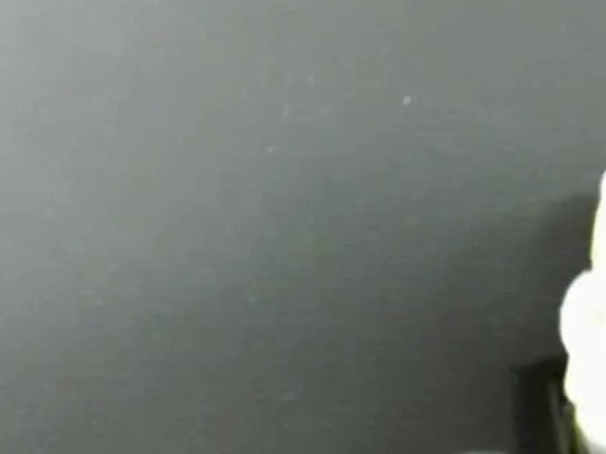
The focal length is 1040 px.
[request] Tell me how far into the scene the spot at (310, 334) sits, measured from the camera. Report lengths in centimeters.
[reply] 17.5
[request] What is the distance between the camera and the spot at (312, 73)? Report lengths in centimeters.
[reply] 16.5
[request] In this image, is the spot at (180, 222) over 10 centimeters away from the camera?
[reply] yes
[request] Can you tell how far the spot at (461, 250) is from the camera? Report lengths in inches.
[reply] 6.6
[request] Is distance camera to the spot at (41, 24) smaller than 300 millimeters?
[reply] yes
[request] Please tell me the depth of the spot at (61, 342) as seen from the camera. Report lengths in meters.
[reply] 0.180
